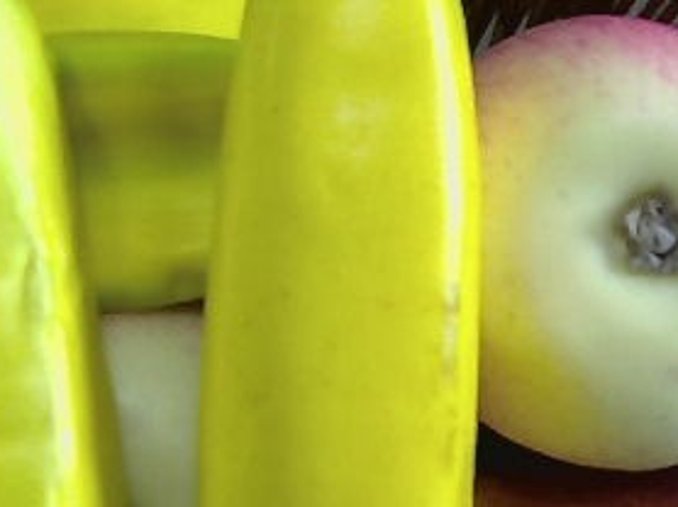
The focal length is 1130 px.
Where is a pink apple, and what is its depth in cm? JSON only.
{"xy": [671, 247], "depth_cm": 17.5}
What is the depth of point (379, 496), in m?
0.150
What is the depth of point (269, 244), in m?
0.155
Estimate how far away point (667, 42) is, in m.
0.188
